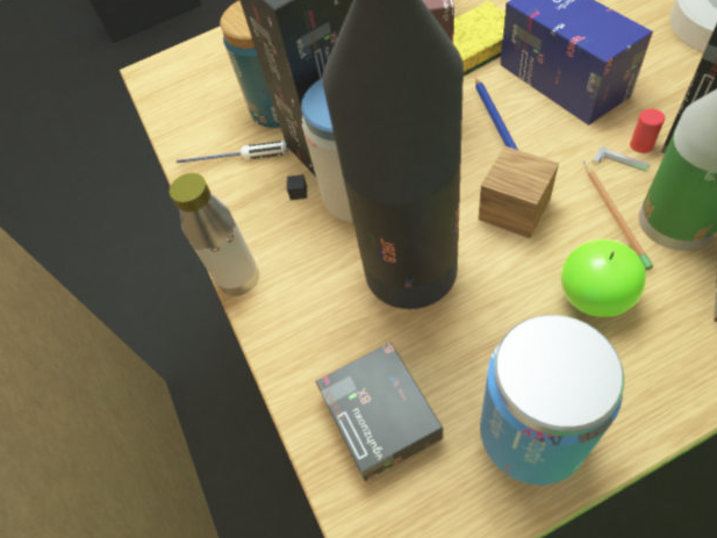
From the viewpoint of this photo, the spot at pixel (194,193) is 462 millimetres away.
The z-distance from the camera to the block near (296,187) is 612 millimetres.
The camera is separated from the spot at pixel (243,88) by 647 millimetres.
